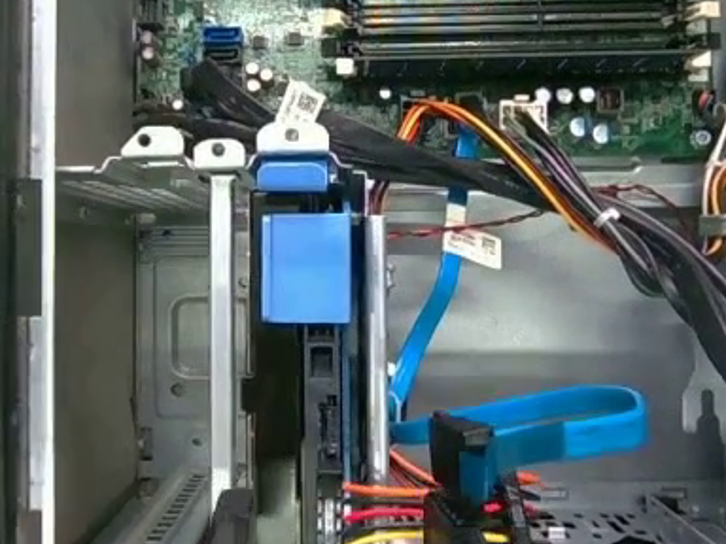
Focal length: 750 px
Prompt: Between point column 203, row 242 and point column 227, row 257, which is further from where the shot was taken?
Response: Point column 203, row 242.

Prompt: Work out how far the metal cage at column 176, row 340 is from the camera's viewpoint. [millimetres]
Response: 332mm.

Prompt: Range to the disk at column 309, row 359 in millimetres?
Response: 186mm.

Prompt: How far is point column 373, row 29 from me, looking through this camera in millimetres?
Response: 315mm.

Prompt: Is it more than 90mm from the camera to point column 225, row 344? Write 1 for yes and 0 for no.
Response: 1

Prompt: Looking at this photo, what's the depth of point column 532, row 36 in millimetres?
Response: 318mm.

